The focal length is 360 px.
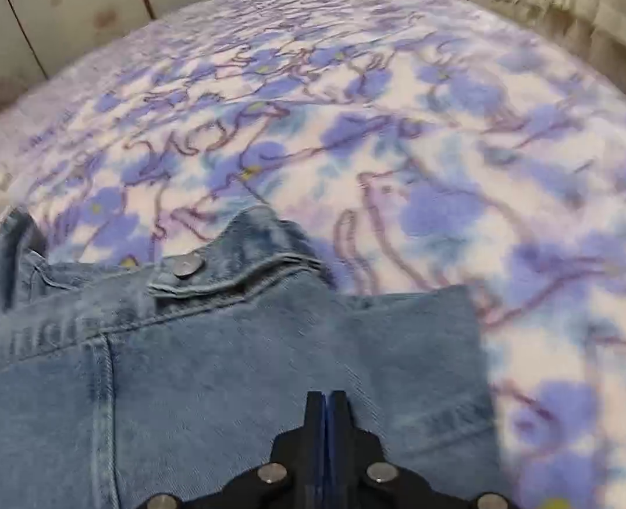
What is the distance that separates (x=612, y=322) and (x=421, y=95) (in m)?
0.205

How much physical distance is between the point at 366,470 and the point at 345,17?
51.3 centimetres

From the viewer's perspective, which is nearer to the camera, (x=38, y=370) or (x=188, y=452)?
(x=188, y=452)

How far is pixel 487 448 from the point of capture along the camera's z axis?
0.094 meters

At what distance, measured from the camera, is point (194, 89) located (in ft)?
1.123

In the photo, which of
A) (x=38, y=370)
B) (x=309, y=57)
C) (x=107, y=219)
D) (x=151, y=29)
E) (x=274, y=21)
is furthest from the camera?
(x=151, y=29)

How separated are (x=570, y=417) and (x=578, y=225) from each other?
10.0cm

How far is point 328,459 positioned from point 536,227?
0.144m

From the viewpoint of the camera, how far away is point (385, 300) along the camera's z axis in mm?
142

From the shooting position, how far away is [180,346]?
0.147 metres

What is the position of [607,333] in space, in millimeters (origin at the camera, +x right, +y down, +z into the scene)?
(129, 29, 114)

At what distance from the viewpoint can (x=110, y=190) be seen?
0.815 ft

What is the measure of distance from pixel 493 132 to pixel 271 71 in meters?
0.227

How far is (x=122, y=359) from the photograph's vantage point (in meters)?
0.148

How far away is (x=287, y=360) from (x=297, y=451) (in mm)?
51

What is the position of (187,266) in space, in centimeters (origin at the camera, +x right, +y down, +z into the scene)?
(-6.0, 0.4, 16.2)

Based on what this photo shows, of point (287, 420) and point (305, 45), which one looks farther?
point (305, 45)

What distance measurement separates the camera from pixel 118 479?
11.1cm

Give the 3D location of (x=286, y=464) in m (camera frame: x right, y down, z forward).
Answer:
(-0.007, 0.052, 0.078)

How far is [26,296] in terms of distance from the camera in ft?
0.614

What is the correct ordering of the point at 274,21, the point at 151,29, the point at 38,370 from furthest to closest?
the point at 151,29 → the point at 274,21 → the point at 38,370

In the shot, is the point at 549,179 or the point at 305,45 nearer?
the point at 549,179

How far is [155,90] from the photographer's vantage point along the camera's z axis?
1.240 feet
